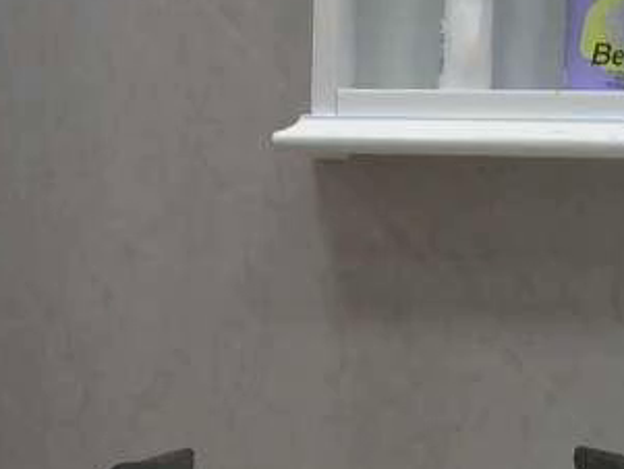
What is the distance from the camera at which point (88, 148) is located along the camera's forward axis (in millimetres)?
678

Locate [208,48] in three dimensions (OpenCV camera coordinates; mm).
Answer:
(-81, -147, 657)

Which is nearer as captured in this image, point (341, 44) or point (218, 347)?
point (341, 44)

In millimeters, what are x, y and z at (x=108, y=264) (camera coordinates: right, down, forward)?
(-168, 25, 680)

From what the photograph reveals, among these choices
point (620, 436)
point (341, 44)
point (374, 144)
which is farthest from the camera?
point (620, 436)

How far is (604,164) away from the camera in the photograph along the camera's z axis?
1.964 ft

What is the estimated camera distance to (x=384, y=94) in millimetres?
532

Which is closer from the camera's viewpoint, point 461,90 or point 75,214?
point 461,90

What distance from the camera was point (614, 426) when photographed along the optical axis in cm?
60.4

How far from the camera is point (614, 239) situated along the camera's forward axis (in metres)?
0.60

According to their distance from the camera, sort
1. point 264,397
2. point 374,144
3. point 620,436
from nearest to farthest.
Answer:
point 374,144 → point 620,436 → point 264,397

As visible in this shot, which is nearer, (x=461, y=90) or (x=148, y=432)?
(x=461, y=90)

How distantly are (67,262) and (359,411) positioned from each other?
0.897 feet

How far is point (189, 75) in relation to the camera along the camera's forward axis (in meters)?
0.66

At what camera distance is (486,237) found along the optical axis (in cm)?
61.8

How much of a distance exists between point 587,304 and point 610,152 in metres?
0.16

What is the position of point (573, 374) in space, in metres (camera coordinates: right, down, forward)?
(0.201, 0.107, 0.609)

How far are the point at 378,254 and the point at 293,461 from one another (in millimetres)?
184

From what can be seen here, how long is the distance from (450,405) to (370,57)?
27.8cm

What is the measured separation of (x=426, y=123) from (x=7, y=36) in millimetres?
377

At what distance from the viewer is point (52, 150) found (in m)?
0.68

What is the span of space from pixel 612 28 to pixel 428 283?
0.741ft

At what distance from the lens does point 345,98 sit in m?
0.54
